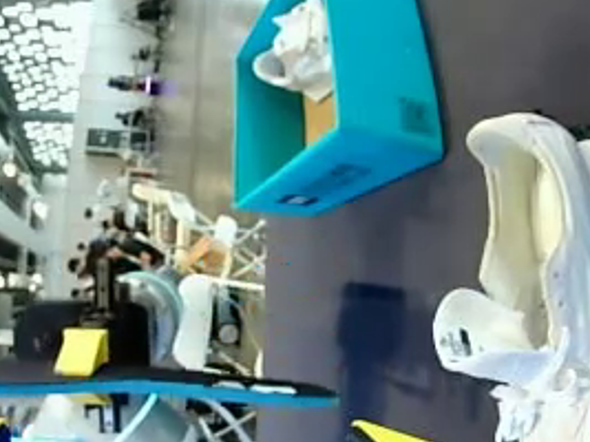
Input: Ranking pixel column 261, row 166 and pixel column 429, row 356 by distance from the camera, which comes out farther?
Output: pixel column 261, row 166
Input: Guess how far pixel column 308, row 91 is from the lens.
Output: about 77.6 centimetres
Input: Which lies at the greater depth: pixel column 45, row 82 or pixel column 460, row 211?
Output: pixel column 45, row 82
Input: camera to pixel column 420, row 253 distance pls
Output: about 54.0 centimetres
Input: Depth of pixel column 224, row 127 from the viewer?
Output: about 436.8 centimetres
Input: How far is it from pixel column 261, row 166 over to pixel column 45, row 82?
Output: about 794.7 centimetres
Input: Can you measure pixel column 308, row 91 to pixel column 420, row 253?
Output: about 36.8 centimetres
